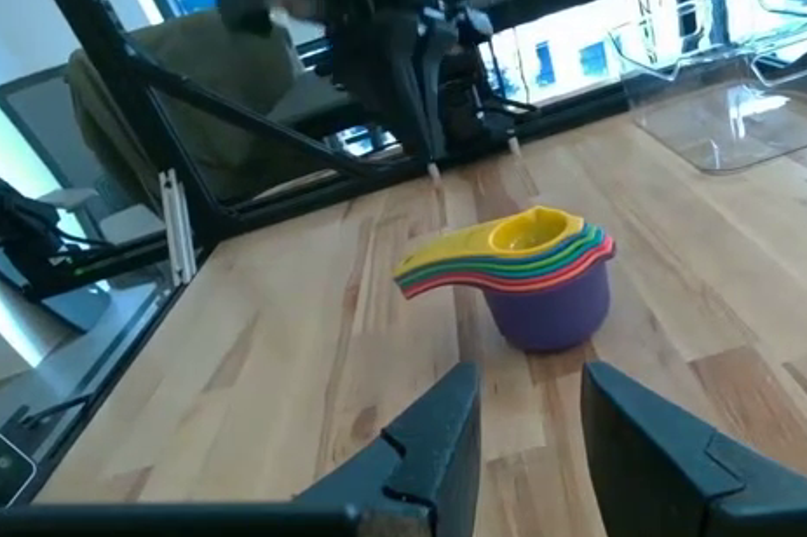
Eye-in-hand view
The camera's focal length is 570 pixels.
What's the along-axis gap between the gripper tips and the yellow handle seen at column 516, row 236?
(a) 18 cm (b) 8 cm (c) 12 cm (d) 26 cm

(d) 26 cm

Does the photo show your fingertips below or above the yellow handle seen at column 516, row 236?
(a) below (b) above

(a) below

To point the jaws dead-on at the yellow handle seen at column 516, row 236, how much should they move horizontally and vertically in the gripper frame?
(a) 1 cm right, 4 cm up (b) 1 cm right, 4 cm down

(b) 1 cm right, 4 cm down

